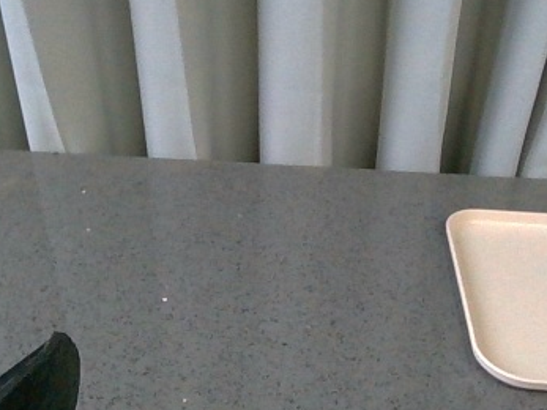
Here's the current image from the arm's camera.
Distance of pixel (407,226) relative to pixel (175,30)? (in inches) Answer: 11.6 in
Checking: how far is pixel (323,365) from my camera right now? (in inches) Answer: 16.9 in
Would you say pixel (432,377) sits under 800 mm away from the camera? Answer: Yep
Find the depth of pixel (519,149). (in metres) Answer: 0.678 m
